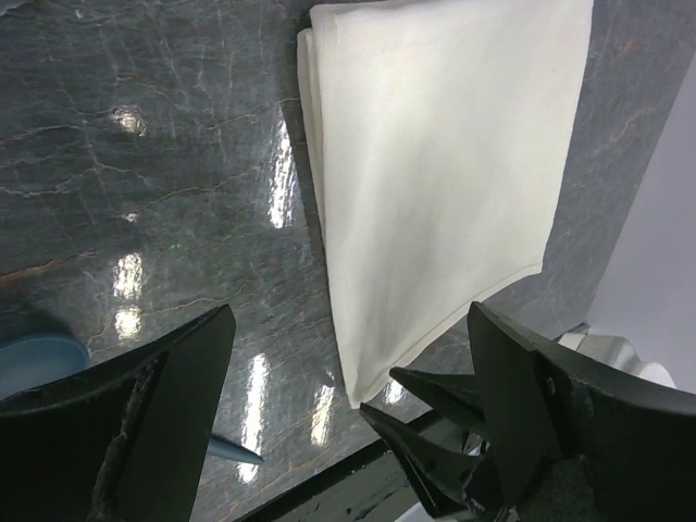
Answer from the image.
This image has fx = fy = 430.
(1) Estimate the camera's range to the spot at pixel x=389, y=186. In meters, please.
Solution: 0.242 meters.
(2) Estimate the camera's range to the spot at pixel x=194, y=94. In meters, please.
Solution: 0.156 meters.
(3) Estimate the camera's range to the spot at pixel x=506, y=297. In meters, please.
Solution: 0.440 meters.
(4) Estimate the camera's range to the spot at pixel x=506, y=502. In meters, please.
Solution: 0.113 meters.
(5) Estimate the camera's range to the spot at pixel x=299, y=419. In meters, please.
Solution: 0.275 meters.
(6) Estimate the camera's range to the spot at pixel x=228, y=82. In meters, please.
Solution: 0.164 meters.
